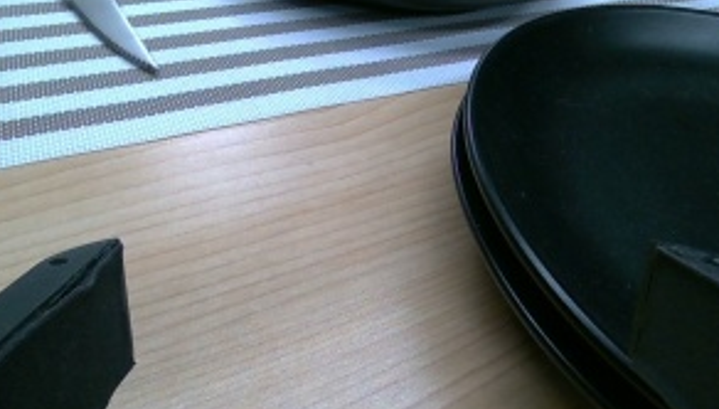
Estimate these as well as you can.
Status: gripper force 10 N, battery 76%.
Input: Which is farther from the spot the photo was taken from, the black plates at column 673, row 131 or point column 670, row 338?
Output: black plates at column 673, row 131
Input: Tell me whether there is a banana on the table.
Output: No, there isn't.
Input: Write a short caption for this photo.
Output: Black plates beside a striped placemat on a wooden table
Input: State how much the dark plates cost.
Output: Can't tell from the photo.
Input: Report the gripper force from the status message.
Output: 10 N
